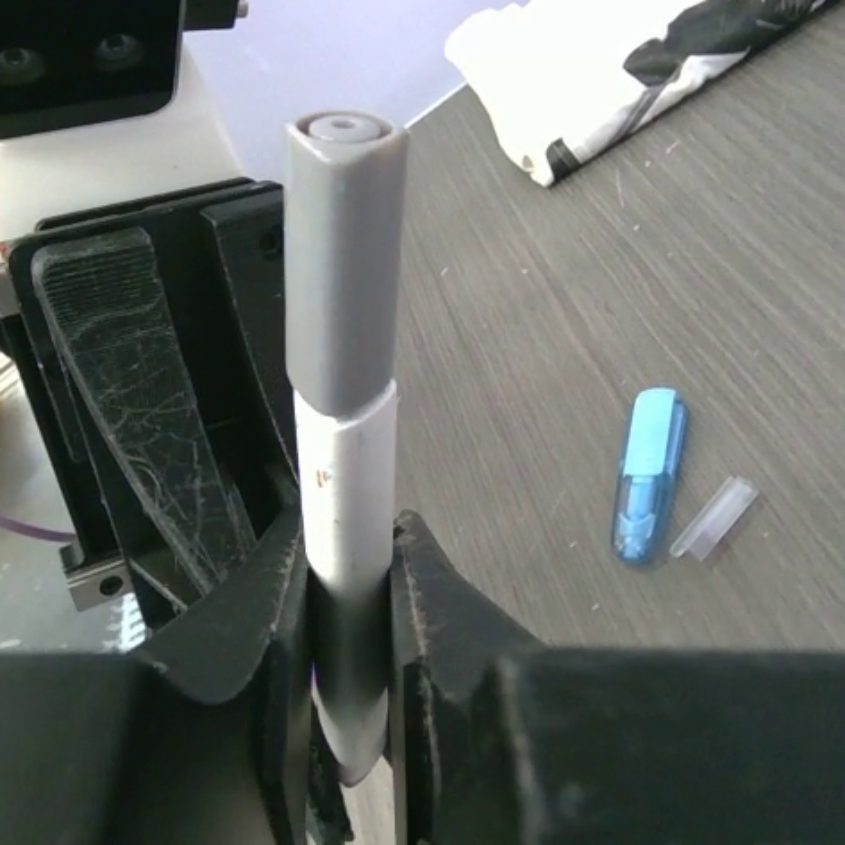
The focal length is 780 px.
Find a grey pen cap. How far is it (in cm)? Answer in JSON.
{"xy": [343, 177], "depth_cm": 7.3}
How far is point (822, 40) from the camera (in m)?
0.460
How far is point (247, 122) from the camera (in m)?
0.755
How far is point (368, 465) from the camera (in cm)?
9.6
